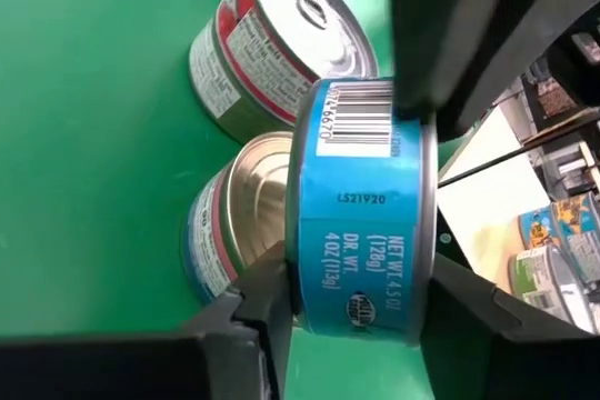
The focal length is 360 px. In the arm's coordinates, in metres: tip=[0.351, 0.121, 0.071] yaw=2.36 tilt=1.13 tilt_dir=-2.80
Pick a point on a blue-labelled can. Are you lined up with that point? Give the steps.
Blue-labelled can: pixel (362, 200)
Spot straight below the gripper: (220, 312)
Gap right in the image ≈ -0.023 m (as if seen from straight overhead; perspective puts the point's pixel right of the landing spot)
Gap up in the image ≈ -0.001 m
Image right, in the arm's axes = (cos(yaw), sin(yaw)) = (cos(2.36), sin(2.36)) = (-0.710, 0.704)
Image up, in the arm's axes = (-sin(yaw), cos(yaw)) = (-0.704, -0.710)
Move = gap right × image right + gap up × image up = -0.023 × (-0.710, 0.704) + (-0.001) × (-0.704, -0.710) = (0.017, -0.015) m
Goal = tip + move = (0.351, 0.121) + (0.017, -0.015) = (0.368, 0.106) m
Distance to move = √(0.017² + (-0.015)²) = 0.023 m
Lined up (within 0.02 m)? 0.023 ≥ 0.02, so no
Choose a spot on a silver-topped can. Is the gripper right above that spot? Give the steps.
Silver-topped can: pixel (235, 211)
Spot straight below the gripper: (220, 312)
Gap right in the image ≈ -0.025 m (as if seen from straight overhead; perspective puts the point's pixel right of the landing spot)
Gap up in the image ≈ 0.018 m
Image right, in the arm's axes = (cos(yaw), sin(yaw)) = (cos(2.36), sin(2.36)) = (-0.710, 0.704)
Image up, in the arm's axes = (-sin(yaw), cos(yaw)) = (-0.704, -0.710)
Move = gap right × image right + gap up × image up = -0.025 × (-0.710, 0.704) + 0.018 × (-0.704, -0.710) = (0.005, -0.030) m
Goal = tip + move = (0.351, 0.121) + (0.005, -0.030) = (0.356, 0.091) m
Distance to move = √(0.005² + (-0.030)²) = 0.030 m
Lined up (within 0.02 m)? 0.030 ≥ 0.02, so no
